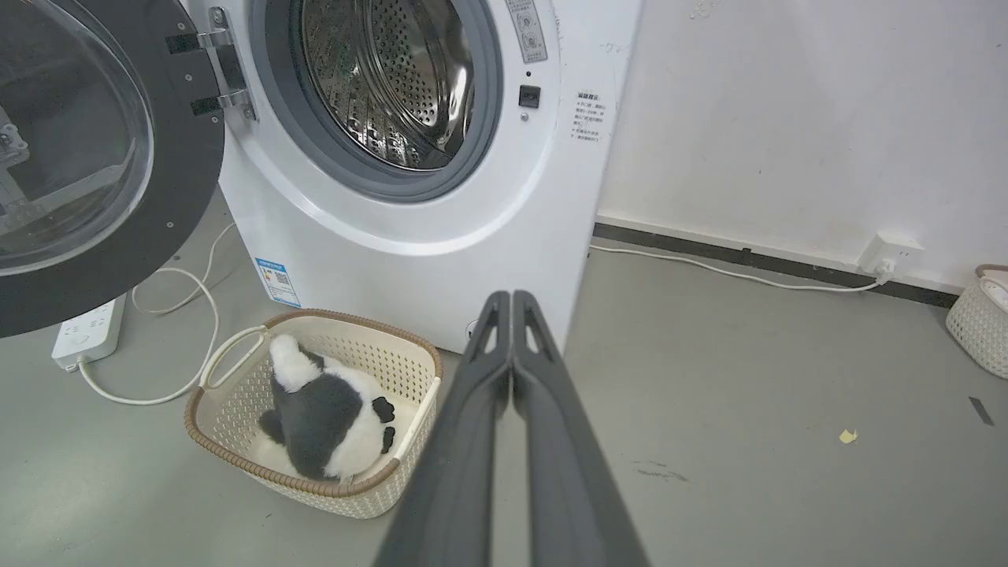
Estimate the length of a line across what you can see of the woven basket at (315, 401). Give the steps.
Physical size: about 25.5 cm
Endpoints: (276, 490), (354, 317)
Apparent size = sqrt((354 - 276)^2 + (490 - 317)^2) = 190 px
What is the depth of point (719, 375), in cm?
73.0
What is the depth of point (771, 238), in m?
0.932
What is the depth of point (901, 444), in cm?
61.9
